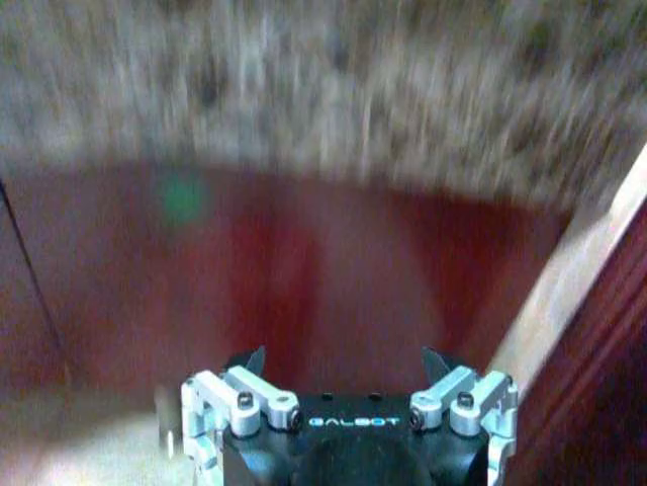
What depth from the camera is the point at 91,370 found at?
518mm

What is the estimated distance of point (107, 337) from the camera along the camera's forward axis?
49.0 cm

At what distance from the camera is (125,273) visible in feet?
1.438

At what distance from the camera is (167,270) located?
444 millimetres

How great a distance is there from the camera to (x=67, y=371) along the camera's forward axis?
1.672ft

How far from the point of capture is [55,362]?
49.9 centimetres
